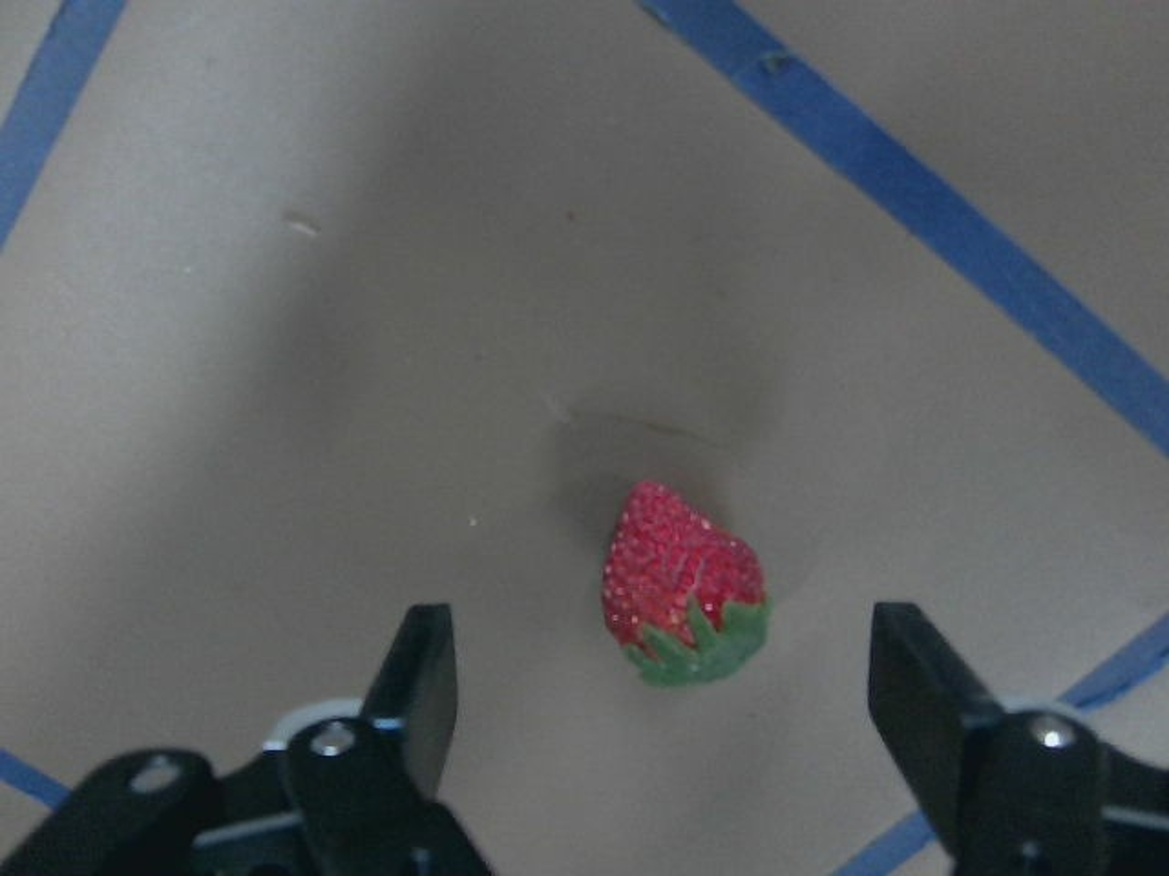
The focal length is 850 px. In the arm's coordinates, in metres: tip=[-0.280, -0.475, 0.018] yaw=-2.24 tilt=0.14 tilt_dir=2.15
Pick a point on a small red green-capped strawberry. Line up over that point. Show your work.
Small red green-capped strawberry: pixel (680, 586)
Where the gripper would land: (660, 640)
Error right in the picture ≈ 0.003 m
Error up in the picture ≈ 0.009 m
Picture right, in the arm's axes = (cos(yaw), sin(yaw)) = (cos(-2.24), sin(-2.24)) = (-0.620, -0.784)
Picture up, in the arm's axes = (-sin(yaw), cos(yaw)) = (0.784, -0.620)
Move = error right × picture right + error up × picture up = 0.003 × (-0.620, -0.784) + 0.009 × (0.784, -0.620) = (0.005, -0.008) m
Target = tip + move = (-0.280, -0.475) + (0.005, -0.008) = (-0.275, -0.483) m
Distance to move = √(0.005² + (-0.008)²) = 0.009 m
Lined up already (within 0.02 m)? 0.009 < 0.02, so yes
